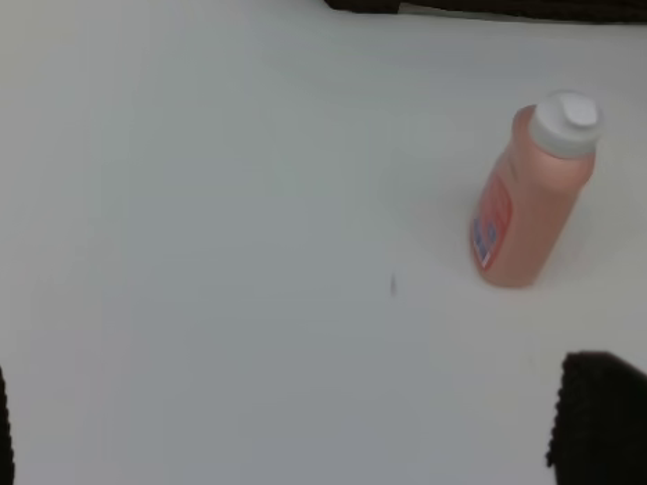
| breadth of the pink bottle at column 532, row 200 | 4cm. |
